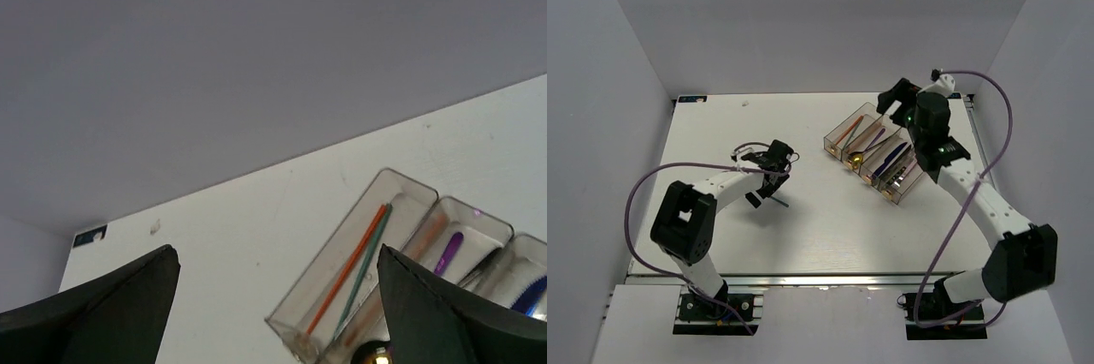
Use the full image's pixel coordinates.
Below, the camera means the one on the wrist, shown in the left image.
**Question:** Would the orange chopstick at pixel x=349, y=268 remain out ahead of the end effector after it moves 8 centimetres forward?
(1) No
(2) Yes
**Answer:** (2) Yes

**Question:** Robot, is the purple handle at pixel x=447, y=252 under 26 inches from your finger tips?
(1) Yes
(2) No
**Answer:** (1) Yes

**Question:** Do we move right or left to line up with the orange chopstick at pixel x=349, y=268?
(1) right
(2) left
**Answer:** (1) right

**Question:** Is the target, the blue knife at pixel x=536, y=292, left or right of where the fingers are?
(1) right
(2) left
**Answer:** (1) right

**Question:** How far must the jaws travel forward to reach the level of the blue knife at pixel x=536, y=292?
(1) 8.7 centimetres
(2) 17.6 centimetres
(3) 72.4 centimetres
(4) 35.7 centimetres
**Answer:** (1) 8.7 centimetres

